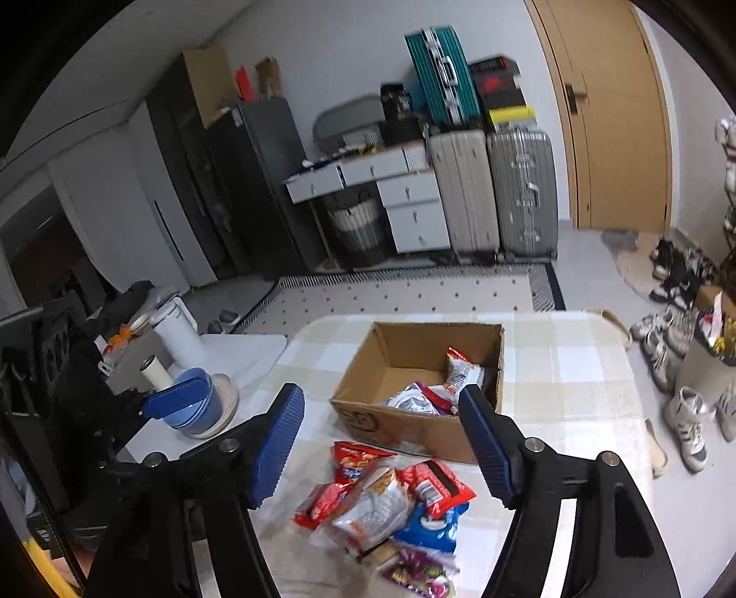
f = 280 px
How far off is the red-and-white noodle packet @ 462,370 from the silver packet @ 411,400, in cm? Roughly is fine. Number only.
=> 9
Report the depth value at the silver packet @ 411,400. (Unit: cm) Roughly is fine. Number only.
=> 39
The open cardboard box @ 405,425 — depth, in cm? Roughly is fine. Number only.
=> 32
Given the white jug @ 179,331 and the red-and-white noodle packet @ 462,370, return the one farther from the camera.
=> white jug
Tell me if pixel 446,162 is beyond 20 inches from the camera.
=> Yes.
